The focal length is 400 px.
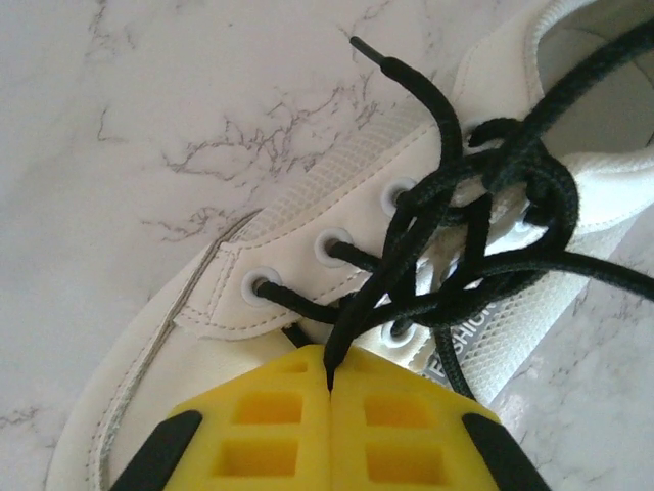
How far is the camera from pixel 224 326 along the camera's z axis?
88 millimetres

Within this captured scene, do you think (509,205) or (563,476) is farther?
(563,476)

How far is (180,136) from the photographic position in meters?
0.153

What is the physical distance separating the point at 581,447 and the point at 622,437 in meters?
0.018

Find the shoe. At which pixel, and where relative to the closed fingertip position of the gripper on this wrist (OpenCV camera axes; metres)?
(307, 225), offset (-0.005, -0.034, -0.004)

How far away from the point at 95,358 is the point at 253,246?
3.26 inches

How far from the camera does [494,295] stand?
0.260ft

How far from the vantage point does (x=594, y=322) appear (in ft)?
0.520

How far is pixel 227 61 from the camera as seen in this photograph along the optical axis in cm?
16.2

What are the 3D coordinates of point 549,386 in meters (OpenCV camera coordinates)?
(0.085, 0.054, 0.151)

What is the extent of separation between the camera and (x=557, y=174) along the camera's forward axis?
0.069m

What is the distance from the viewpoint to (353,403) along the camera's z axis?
6.6cm

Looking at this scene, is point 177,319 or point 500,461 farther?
point 177,319

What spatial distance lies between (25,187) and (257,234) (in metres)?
0.105

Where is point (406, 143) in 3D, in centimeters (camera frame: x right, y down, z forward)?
(1.8, -2.2, 8.8)

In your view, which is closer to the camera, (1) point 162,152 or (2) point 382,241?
(2) point 382,241

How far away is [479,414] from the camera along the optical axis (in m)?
0.063

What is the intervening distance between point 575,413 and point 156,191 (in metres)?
0.178
